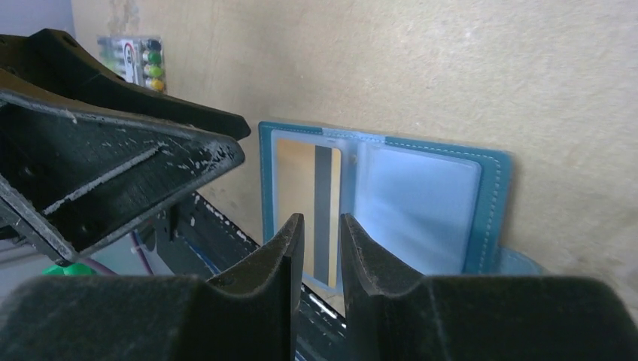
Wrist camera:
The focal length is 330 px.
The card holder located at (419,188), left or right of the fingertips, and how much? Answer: right: 0.046 m
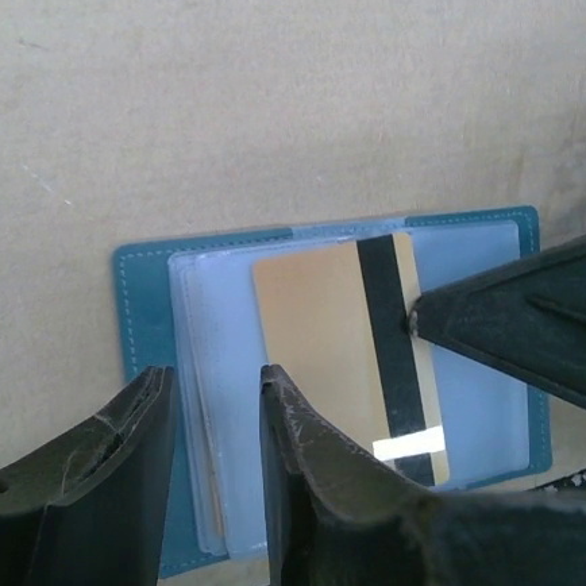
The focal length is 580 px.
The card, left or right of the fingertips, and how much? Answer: right: 0.039 m
